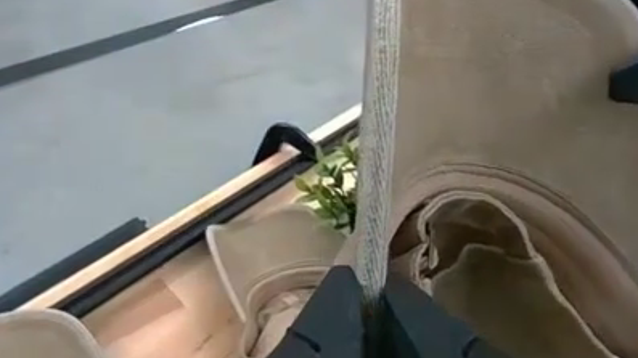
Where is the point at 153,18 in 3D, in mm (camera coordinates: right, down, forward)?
(-656, -636, 2096)

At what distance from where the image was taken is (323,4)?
2.599 meters

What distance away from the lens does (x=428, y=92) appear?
164 mm

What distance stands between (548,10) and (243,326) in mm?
437

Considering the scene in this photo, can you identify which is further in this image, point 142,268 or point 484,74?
point 142,268

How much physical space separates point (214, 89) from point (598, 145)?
1869mm

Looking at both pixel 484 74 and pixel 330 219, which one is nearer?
pixel 484 74

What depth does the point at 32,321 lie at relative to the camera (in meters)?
0.427

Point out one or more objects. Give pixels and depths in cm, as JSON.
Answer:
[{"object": "brim", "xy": [376, 238], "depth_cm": 10.0}]

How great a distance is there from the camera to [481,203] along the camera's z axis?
0.164 metres

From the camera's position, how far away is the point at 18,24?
72.06 inches

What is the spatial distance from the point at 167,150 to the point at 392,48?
1669 millimetres

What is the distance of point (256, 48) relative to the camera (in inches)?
86.26

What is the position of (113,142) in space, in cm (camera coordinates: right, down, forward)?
(-64.5, -11.5, 164.6)

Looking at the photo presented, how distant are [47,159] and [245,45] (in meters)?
0.954

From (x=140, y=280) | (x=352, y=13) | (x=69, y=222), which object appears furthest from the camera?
(x=352, y=13)

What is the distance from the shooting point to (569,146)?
174 mm

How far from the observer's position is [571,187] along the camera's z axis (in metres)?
0.172
